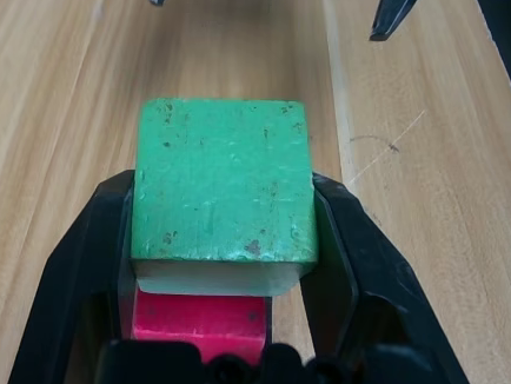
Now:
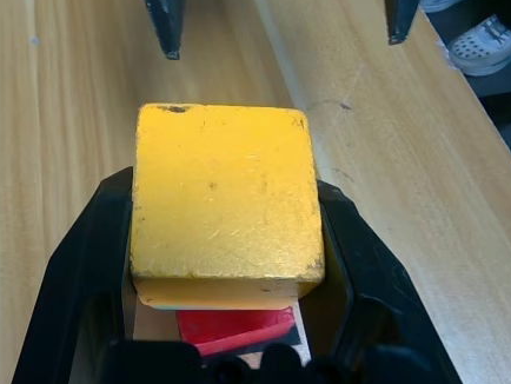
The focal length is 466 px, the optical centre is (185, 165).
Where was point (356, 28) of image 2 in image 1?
[427, 74]
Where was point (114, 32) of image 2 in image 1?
[176, 22]
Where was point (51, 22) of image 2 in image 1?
[119, 0]
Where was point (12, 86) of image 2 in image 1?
[62, 47]
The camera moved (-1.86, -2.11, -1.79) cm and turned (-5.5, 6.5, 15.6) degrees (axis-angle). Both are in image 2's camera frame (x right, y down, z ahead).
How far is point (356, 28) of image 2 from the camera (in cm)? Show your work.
Match in image 1: (427, 74)
Lens distortion: small
Corrected for the turn = (427, 74) rotated by (5.5, -6.5, -15.6) degrees = (332, -22)
Parallax in y = -22 − 28 = -50 px
Pixels from centre = -22 − 165 = -187 px
Depth = (focal length × move down − pixels from centre × move ahead) / parallax = (466 × (-2.11) − (-187) × (-1.79)) / (-50) = (-983.26 − 334.73) / (-50) = -1317.99 / (-50) = 26.4 cm
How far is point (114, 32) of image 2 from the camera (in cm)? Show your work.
Match in image 1: (176, 22)
Lens distortion: small
Corrected for the turn = (176, 22) rotated by (5.5, -6.5, -15.6) degrees = (76, -15)
Parallax in y = -15 − 32 = -47 px
Pixels from centre = -15 − 165 = -180 px
Depth = (focal length × move down − pixels from centre × move ahead) / parallax = (466 × (-2.11) − (-180) × (-1.79)) / (-47) = (-983.26 − 322.2) / (-47) = -1305.46 / (-47) = 27.8 cm
